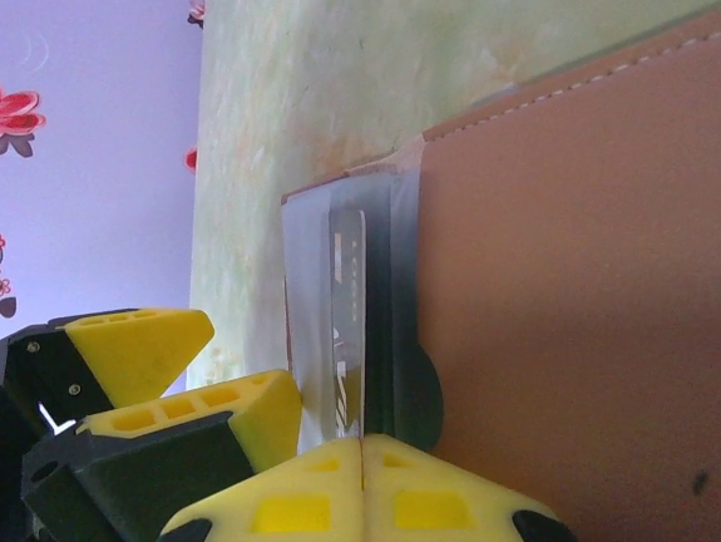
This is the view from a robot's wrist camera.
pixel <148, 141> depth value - 58.1 cm
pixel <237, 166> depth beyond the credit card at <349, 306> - 19.5 cm
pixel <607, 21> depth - 7.1 cm
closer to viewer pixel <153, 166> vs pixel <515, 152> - Pixel <515, 152>
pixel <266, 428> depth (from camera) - 13.7 cm
